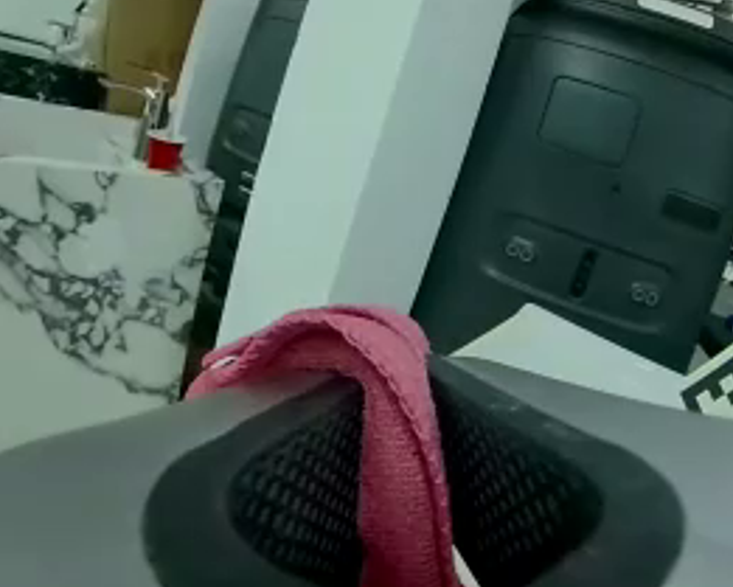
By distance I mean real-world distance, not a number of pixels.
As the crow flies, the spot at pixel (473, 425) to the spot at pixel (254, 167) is 109.6 centimetres.
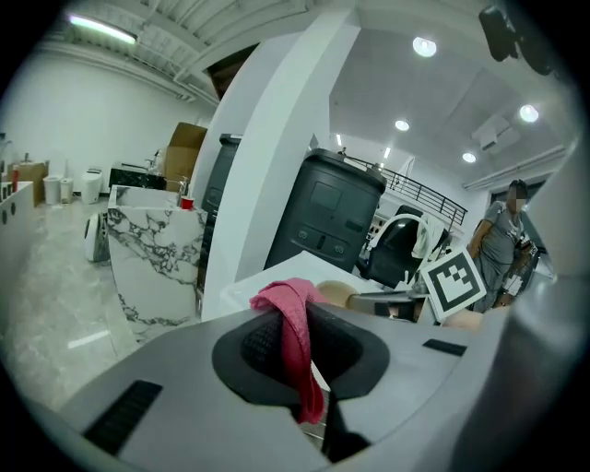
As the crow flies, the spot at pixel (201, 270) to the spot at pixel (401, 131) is 601.6 centimetres.
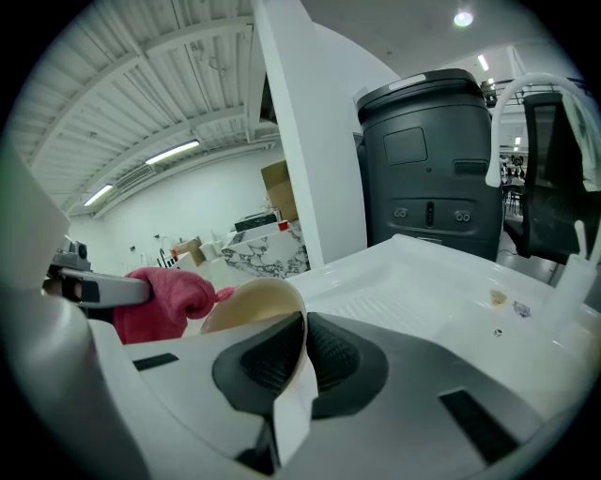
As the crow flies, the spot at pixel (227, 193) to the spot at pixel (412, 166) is 441.7 centimetres.
